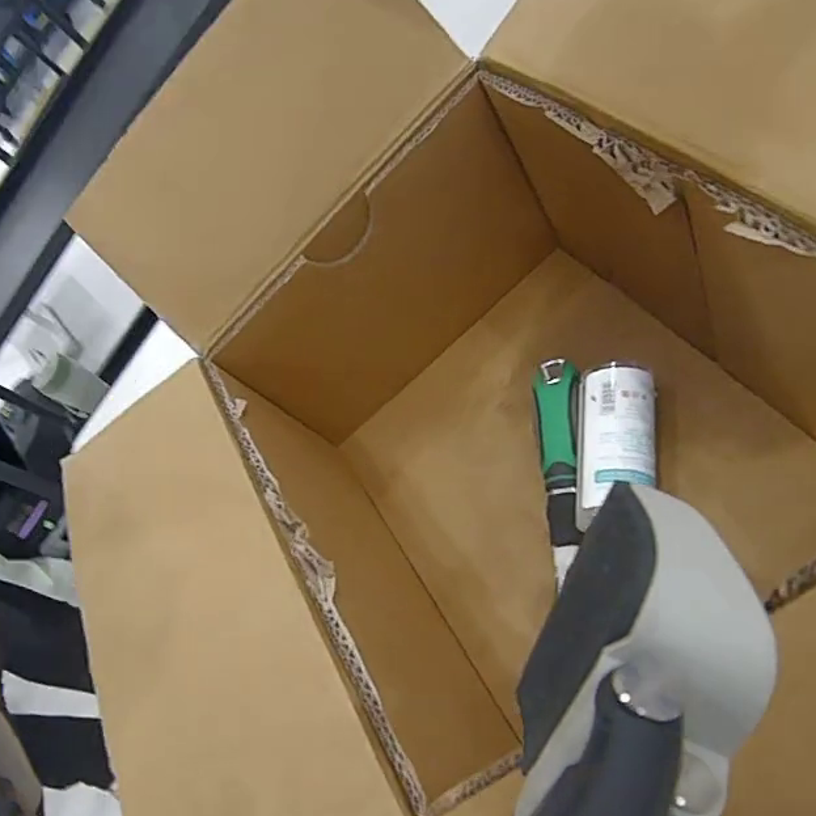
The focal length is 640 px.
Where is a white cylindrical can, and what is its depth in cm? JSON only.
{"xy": [617, 393], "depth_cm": 36.1}
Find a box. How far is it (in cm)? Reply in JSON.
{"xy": [810, 134], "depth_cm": 21.1}
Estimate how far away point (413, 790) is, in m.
0.24
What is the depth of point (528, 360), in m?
0.44
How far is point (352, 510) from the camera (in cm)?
43.0
